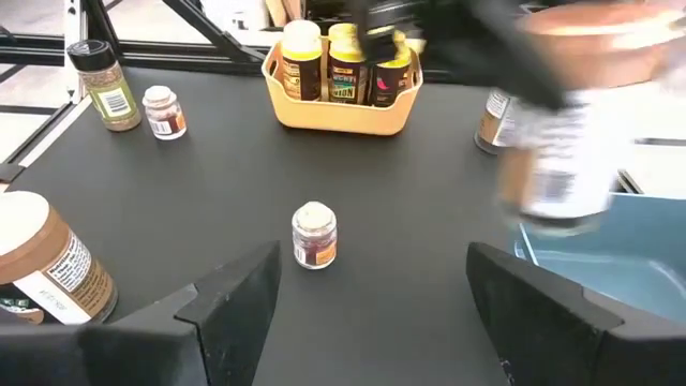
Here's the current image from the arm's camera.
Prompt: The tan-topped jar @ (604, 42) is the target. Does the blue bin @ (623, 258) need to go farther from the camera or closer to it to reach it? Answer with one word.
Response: Closer.

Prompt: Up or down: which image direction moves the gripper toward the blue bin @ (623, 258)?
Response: Down.

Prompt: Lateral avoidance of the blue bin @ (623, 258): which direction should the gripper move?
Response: Left.

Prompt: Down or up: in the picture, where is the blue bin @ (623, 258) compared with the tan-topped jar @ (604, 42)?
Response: Down.

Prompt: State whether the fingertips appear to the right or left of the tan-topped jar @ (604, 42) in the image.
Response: Left.

